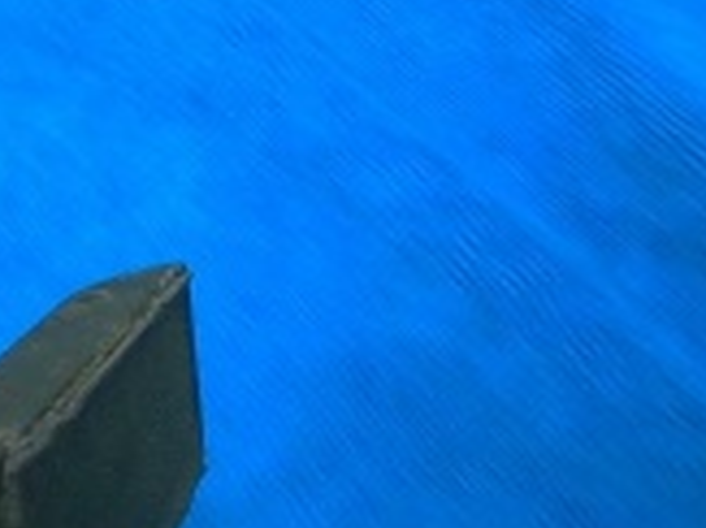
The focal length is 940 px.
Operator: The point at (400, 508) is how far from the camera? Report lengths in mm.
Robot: Looks like 133 mm.
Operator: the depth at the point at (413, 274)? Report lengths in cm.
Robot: Its depth is about 15.2 cm.
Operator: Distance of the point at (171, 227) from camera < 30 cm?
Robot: yes
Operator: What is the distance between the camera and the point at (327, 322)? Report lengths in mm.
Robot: The depth is 149 mm.
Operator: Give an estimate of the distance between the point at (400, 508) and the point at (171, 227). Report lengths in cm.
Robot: approx 6.2 cm
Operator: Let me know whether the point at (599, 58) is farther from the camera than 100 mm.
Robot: yes
